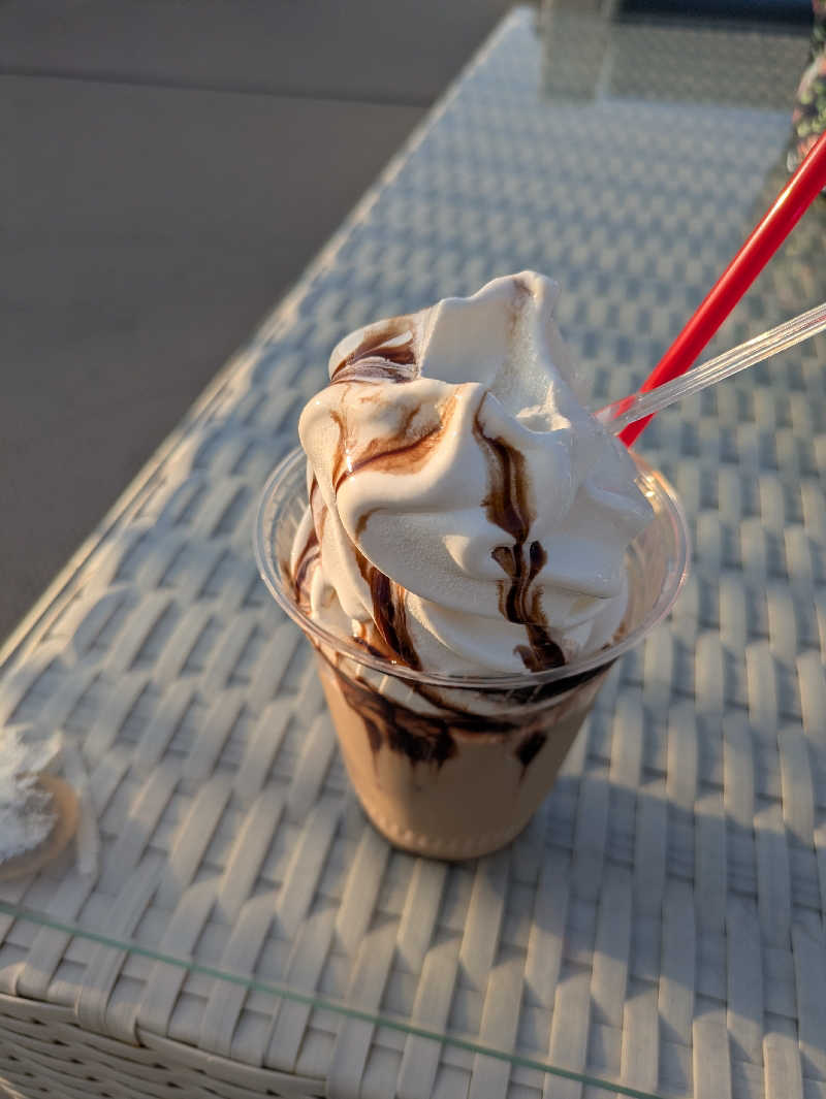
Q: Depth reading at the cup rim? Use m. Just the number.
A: 0.263
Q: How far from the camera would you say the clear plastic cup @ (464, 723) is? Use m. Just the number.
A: 0.279
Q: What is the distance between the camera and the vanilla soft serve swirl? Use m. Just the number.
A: 0.252
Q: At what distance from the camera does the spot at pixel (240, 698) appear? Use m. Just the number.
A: 0.360
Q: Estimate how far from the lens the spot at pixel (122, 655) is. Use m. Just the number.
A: 0.364
